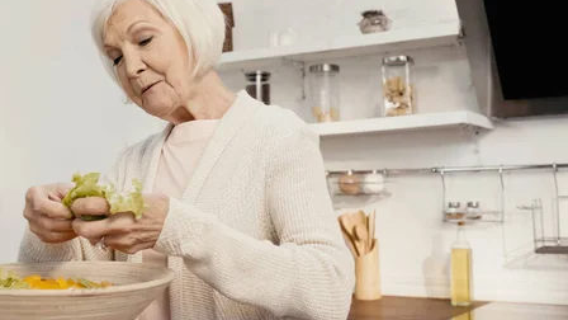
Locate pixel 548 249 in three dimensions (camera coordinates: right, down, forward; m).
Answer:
(0.87, 0.29, 2.37)

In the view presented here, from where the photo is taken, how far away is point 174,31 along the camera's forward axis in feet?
4.51

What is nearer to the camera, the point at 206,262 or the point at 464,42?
the point at 206,262

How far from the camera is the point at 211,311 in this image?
1301 mm

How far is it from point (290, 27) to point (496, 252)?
1.23m

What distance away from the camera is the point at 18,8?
2437mm

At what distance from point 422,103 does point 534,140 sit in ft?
1.45

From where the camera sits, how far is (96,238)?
3.39 feet

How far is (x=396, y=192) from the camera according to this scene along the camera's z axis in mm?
2808

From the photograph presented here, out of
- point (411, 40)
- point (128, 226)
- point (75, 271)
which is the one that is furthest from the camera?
point (411, 40)

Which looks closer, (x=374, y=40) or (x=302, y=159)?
(x=302, y=159)

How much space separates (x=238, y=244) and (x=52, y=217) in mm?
296

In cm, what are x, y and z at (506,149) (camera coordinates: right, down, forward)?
(80, -4, 259)

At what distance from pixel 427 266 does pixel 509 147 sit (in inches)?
21.0

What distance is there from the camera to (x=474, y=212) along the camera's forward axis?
2547 millimetres

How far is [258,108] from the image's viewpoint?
1.41 meters

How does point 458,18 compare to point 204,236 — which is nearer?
point 204,236

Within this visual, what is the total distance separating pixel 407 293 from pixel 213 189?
1620 millimetres

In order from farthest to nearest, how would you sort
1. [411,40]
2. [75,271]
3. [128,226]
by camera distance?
[411,40], [75,271], [128,226]

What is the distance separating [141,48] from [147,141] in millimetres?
258

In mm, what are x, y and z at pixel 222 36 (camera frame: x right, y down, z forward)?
(-124, -249, 1458)

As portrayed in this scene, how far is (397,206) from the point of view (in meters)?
2.80

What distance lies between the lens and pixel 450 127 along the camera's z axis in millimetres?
2632
